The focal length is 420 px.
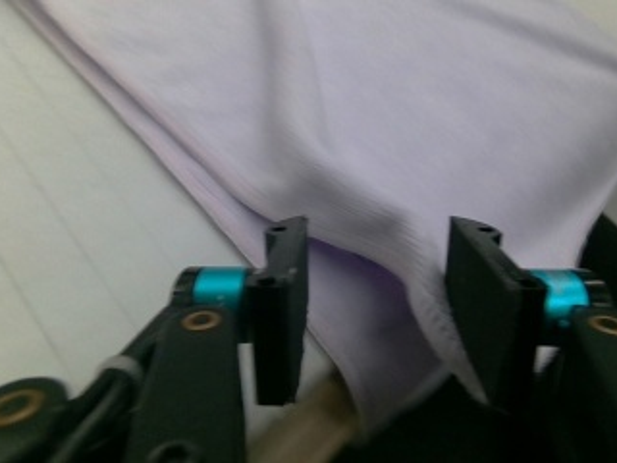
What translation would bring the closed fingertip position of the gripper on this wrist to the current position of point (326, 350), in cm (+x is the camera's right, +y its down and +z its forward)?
(-1.2, 2.6, 0.7)

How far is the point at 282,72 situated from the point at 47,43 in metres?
0.104

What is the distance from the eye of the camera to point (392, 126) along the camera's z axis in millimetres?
204

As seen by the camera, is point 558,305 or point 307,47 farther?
point 307,47

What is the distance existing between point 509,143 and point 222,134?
0.145m

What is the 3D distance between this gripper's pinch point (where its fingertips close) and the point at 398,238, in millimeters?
22

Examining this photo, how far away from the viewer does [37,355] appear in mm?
120

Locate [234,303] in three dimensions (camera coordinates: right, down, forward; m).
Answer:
(-0.013, 0.013, 0.078)

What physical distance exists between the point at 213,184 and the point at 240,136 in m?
0.028

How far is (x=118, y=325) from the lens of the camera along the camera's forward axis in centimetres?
12.8

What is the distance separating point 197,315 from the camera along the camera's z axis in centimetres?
7.0

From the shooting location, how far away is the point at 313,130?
0.182 metres

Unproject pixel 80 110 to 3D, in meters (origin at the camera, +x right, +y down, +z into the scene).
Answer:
(-0.091, -0.048, 0.174)

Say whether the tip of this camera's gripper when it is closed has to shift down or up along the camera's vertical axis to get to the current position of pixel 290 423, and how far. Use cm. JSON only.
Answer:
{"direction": "down", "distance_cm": 4.8}

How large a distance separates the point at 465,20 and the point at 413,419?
0.264 m

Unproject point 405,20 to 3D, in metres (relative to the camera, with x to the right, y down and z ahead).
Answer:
(0.062, -0.135, 0.262)

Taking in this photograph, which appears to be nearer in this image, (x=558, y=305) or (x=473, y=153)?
(x=558, y=305)

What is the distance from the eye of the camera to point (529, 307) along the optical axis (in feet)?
0.231

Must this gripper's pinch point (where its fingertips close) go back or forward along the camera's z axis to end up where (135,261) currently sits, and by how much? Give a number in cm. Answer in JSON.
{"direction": "forward", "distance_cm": 2.9}

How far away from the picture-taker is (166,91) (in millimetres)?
189

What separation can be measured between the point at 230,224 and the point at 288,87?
80mm

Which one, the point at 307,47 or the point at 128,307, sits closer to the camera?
the point at 128,307

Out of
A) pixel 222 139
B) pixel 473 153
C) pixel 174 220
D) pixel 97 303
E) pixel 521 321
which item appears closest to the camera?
pixel 521 321

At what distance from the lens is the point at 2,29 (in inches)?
7.57

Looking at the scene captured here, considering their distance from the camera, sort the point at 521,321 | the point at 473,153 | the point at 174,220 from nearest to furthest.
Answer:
the point at 521,321
the point at 174,220
the point at 473,153

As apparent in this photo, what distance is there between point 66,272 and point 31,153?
0.053 meters

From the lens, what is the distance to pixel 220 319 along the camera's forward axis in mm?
69
